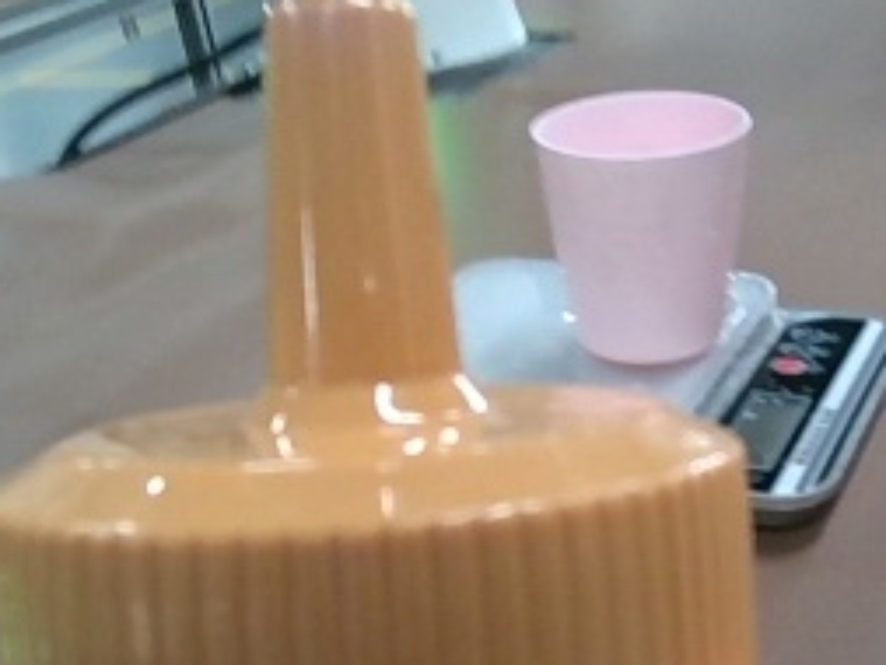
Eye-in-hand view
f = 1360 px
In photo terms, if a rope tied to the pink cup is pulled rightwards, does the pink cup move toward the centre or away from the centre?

away from the centre

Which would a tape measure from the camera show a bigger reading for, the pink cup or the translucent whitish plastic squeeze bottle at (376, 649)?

the pink cup

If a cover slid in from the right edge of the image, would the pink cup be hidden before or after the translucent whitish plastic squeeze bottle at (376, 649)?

before

